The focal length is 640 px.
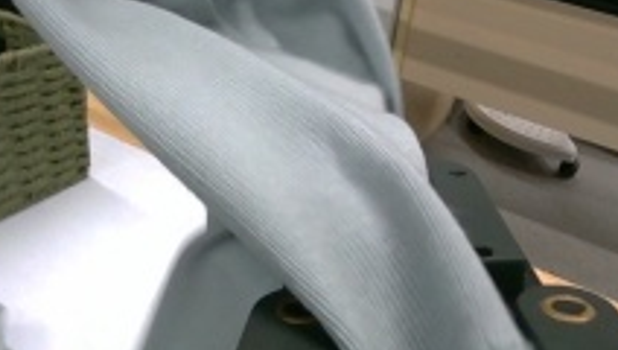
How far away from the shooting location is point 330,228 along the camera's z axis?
7.6 cm

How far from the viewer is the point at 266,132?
0.271 ft

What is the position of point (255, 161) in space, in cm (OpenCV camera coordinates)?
(-0.7, -0.2, 8.0)

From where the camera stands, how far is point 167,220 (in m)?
0.48

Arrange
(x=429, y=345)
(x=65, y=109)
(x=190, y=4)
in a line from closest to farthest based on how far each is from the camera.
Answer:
(x=429, y=345), (x=190, y=4), (x=65, y=109)

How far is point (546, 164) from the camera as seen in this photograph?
6.380ft

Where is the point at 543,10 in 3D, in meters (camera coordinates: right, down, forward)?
(0.501, -0.351, 1.322)

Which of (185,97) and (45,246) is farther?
(45,246)

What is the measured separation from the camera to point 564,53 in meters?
1.34

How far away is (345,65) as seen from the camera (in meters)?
0.14

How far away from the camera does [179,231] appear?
0.47 meters

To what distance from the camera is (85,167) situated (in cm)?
50.9

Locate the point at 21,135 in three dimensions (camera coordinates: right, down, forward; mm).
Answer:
(-198, -27, 447)

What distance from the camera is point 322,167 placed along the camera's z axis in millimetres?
81

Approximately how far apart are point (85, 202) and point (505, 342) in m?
0.46

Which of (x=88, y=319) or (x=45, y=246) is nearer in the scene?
(x=88, y=319)

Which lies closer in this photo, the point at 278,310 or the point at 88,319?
the point at 278,310

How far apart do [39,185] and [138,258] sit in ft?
0.33

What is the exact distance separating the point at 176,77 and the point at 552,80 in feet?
4.68

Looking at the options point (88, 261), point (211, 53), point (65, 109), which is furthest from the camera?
point (65, 109)

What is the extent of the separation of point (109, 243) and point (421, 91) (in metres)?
1.47

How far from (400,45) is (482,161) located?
0.56m

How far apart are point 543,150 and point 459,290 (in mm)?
1934
